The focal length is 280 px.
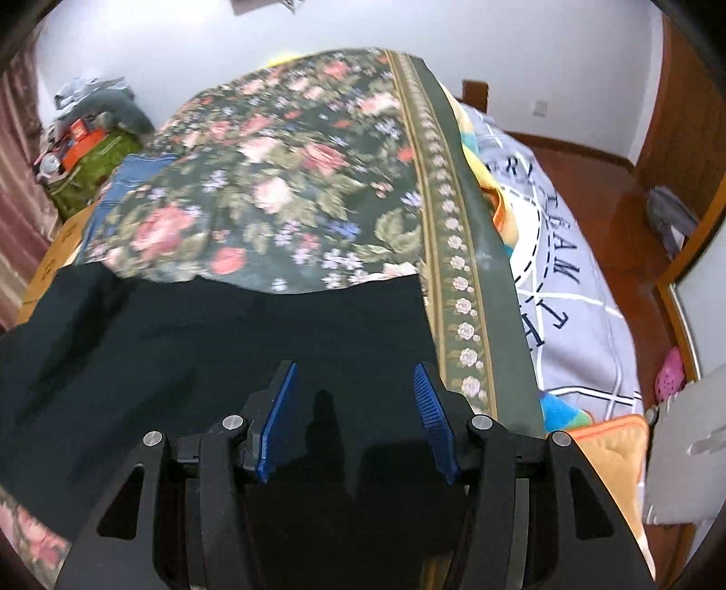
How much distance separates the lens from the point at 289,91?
1.251 ft

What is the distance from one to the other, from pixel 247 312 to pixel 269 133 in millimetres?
218

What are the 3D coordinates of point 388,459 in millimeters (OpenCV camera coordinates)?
(18, 85, 132)

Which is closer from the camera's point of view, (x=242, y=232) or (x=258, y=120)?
(x=242, y=232)

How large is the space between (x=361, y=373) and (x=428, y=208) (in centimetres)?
15.0

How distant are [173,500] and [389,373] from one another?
0.430ft

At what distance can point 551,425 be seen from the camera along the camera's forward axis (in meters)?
0.129

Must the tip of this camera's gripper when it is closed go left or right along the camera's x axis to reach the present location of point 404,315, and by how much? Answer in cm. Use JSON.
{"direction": "right", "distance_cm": 3.2}

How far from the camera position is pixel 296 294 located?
0.650 ft

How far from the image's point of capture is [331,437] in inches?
5.58

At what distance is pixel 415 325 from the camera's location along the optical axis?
0.178 metres

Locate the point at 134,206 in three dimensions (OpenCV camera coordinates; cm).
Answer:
(-23.9, -10.2, 22.2)

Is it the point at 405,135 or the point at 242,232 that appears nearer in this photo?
the point at 242,232

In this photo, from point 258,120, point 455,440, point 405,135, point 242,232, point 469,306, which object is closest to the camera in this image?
point 455,440

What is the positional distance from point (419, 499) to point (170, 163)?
606 mm

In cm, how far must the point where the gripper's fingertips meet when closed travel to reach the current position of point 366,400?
3.1

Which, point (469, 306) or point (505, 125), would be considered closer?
point (469, 306)

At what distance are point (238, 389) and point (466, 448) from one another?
13.2cm

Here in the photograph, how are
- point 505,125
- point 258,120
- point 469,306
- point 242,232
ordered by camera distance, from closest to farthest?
point 469,306, point 242,232, point 258,120, point 505,125

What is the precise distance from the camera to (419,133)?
9.90 inches

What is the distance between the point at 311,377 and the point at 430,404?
0.086 metres

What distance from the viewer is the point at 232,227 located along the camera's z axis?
0.220 meters

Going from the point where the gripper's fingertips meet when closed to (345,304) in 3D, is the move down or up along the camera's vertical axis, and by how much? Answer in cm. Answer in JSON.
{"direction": "up", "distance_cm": 3.4}

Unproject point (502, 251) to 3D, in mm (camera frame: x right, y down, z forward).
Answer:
(114, -38, 192)

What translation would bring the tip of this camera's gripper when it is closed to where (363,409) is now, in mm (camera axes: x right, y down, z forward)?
(4, 24, 21)

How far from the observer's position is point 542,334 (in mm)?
166

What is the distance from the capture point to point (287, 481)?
126mm
